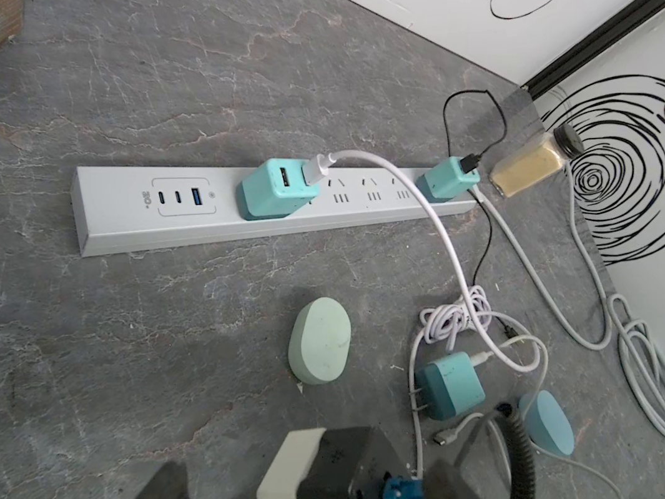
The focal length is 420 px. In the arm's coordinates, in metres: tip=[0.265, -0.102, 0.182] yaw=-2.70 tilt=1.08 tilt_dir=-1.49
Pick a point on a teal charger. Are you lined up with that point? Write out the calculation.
Teal charger: at (276, 190)
Going straight down, the gripper lands at: (121, 475)
Gap right in the image ~ 0.048 m
Gap up in the image ~ 0.148 m
Image right, in the arm's axes = (cos(yaw), sin(yaw)) = (cos(-2.70), sin(-2.70)) = (-0.904, -0.427)
Image up, in the arm's axes = (-sin(yaw), cos(yaw)) = (0.427, -0.904)
Move = gap right * image right + gap up * image up = 0.048 * (-0.904, -0.427) + 0.148 * (0.427, -0.904) = (0.020, -0.154) m
New position = tip + move = (0.265, -0.102) + (0.020, -0.154) = (0.285, -0.256) m
Length of the move = sqrt(0.020**2 + (-0.154)**2) = 0.155 m
Lined up (within 0.02 m)? 0.155 >= 0.02, so no
